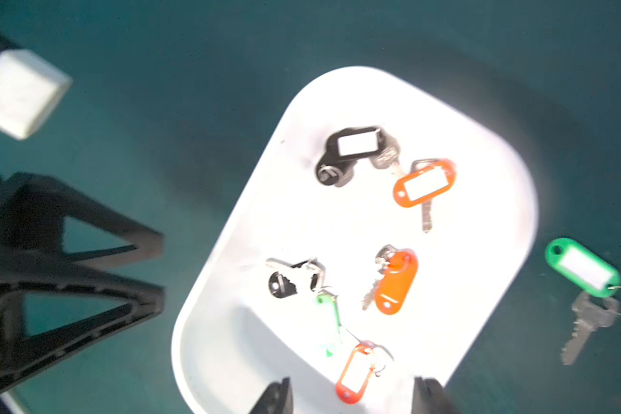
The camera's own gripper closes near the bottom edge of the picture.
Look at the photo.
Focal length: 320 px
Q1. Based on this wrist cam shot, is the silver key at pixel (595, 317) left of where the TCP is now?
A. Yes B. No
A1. B.

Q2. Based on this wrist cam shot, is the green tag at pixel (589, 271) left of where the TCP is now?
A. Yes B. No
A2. B.

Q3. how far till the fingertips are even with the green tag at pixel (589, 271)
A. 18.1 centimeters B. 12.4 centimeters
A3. B.

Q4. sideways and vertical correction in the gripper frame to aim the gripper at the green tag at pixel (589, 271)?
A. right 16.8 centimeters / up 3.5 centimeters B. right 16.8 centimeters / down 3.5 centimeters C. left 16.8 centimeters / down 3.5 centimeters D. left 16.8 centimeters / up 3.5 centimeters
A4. B.

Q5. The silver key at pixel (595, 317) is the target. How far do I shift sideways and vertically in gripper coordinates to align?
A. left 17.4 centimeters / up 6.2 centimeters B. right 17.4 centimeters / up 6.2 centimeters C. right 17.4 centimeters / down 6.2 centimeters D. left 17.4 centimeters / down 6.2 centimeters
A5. C.

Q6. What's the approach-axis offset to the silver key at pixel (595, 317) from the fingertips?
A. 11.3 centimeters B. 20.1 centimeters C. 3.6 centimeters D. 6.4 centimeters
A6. A.

